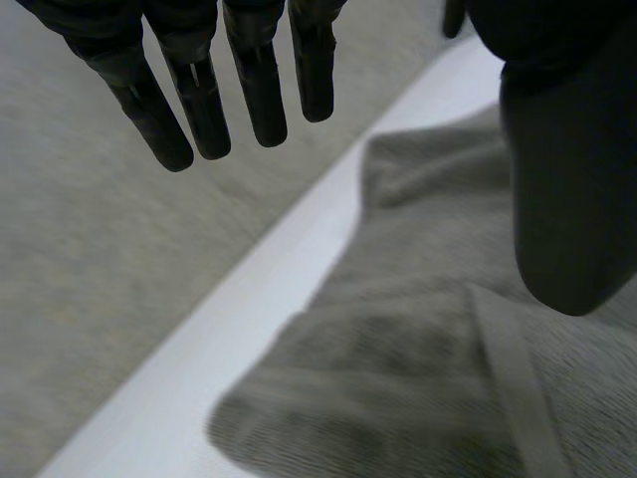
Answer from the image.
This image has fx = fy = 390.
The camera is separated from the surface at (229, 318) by 54.5 cm.
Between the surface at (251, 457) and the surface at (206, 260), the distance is 46.8 cm.
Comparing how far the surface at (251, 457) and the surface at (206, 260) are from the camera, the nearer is the surface at (251, 457).
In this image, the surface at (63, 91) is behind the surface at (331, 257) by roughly 11.5 cm.
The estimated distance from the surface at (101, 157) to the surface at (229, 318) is 33.3 cm.
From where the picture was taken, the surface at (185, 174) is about 67.7 cm away.
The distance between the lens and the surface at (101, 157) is 61.4 cm.
